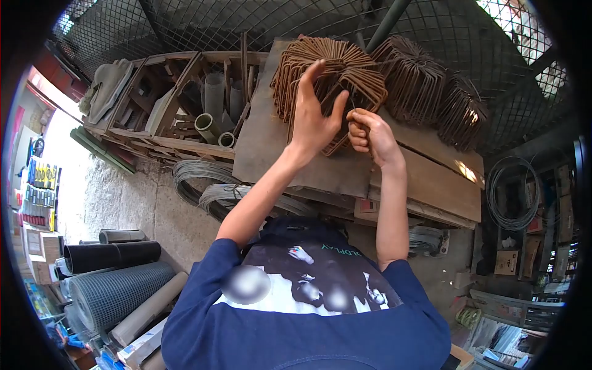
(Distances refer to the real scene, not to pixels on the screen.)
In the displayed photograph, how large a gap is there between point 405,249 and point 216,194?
2.810 ft

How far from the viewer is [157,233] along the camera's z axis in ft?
4.48

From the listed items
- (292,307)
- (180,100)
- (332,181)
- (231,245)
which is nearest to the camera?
(292,307)

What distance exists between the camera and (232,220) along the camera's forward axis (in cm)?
32.7

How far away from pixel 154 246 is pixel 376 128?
1754 mm

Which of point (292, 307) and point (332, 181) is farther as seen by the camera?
point (332, 181)

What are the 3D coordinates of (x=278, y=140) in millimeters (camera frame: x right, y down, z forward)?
(-51, -116, 493)

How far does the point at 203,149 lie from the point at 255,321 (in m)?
0.72

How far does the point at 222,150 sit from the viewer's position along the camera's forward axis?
0.71 meters

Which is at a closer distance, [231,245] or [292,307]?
[292,307]

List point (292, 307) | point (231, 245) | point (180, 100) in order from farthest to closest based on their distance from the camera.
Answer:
1. point (180, 100)
2. point (231, 245)
3. point (292, 307)

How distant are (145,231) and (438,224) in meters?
2.29

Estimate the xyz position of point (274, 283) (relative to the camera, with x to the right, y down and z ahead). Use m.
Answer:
(-0.031, 0.134, 0.231)

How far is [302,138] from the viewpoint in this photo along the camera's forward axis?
0.966 ft

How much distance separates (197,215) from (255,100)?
1.27 m

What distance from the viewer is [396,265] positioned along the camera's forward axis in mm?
331

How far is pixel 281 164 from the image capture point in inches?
12.46

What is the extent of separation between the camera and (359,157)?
19.85 inches

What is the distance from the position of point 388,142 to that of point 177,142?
2.681 feet

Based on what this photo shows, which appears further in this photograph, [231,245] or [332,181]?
[332,181]

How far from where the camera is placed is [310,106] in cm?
25.9

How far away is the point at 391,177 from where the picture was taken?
0.31 meters

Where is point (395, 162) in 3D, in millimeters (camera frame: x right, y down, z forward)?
(168, -38, 293)
